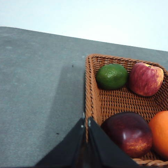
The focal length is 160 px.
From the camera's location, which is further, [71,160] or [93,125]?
[93,125]

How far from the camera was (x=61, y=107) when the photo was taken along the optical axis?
1.022 feet

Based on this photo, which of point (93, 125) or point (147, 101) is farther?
point (147, 101)

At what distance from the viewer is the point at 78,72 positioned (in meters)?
0.446

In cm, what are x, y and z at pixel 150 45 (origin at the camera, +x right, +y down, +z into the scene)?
(30.5, -17.8, 72.7)

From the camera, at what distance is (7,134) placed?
24.4 cm

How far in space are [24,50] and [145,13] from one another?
49.7 cm

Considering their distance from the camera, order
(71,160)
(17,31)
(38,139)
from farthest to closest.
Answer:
(17,31)
(38,139)
(71,160)

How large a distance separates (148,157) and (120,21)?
0.582 m

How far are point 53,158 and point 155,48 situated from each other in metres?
0.773

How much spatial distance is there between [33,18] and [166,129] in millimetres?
662

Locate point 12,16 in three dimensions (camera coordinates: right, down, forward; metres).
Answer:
(-0.300, -0.282, 0.679)

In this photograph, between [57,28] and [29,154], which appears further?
[57,28]

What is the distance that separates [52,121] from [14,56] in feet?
0.927

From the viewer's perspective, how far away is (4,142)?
232 mm

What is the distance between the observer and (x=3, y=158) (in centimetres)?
21.3

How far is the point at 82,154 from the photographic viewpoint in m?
0.099

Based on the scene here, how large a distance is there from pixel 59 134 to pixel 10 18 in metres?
0.619

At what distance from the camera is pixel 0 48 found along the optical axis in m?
0.506

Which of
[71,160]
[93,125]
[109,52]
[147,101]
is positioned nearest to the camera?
[71,160]

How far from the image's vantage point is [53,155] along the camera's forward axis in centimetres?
7.7

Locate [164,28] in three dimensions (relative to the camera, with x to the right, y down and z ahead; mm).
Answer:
(349, -240, 683)

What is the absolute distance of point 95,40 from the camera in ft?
2.372
